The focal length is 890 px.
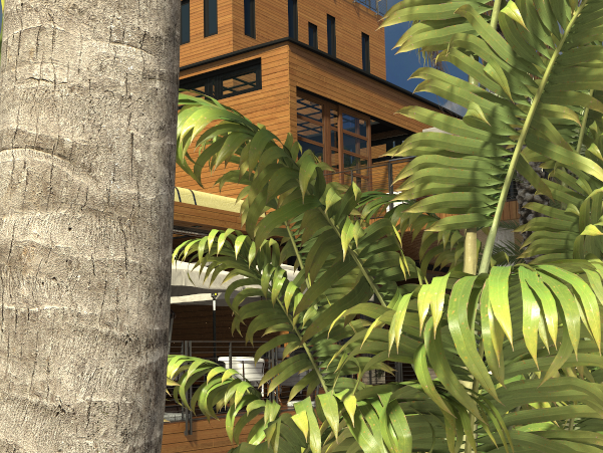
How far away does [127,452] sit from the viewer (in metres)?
1.76

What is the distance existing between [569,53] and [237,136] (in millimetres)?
1353

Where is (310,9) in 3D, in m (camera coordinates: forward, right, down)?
(33.81, 0.33, -8.15)

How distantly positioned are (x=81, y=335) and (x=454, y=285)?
0.93m

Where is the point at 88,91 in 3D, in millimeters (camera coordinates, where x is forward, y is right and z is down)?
(1804, -431, -272)

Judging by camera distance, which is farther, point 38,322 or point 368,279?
point 368,279

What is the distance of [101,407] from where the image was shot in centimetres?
172

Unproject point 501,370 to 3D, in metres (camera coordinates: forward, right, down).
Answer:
(2.06, 0.46, 0.33)

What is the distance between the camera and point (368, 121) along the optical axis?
20.4 m

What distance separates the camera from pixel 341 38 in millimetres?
35451

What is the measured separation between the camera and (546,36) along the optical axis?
3.40m

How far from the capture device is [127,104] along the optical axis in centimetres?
183

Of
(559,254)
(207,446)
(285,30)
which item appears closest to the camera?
(559,254)

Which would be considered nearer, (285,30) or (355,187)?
(355,187)

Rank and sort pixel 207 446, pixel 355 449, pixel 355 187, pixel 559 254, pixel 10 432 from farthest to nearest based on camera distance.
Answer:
1. pixel 207 446
2. pixel 559 254
3. pixel 355 187
4. pixel 355 449
5. pixel 10 432

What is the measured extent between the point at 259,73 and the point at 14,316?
17125mm

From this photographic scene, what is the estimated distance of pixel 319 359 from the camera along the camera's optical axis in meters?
5.44

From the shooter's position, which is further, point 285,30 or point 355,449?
point 285,30

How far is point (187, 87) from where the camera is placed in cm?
1973

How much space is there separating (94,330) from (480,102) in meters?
2.12

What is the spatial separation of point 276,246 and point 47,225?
11.3 feet

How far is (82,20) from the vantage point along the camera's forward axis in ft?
5.99

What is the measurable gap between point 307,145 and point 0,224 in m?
16.7
